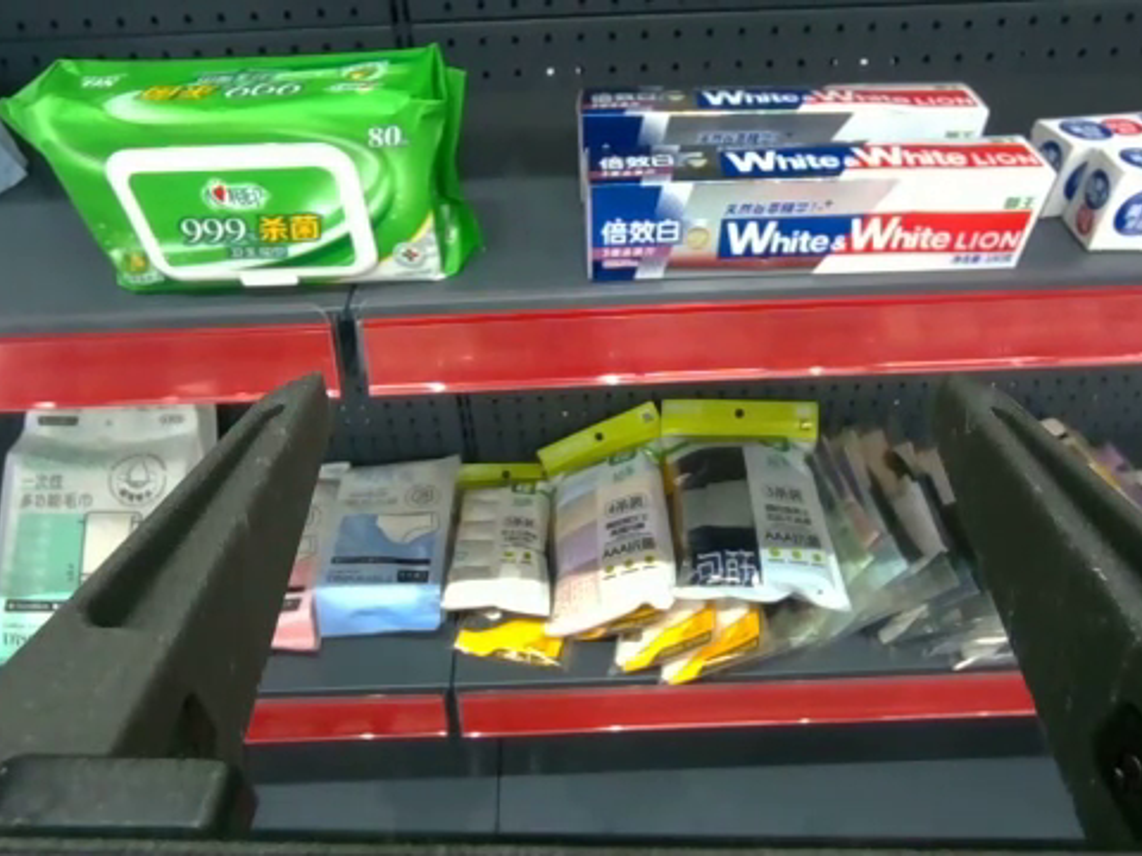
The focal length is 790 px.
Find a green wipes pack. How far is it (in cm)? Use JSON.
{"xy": [260, 170], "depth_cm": 36.7}
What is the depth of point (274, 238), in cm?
39.4
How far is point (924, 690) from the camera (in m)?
0.666
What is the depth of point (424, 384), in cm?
41.4
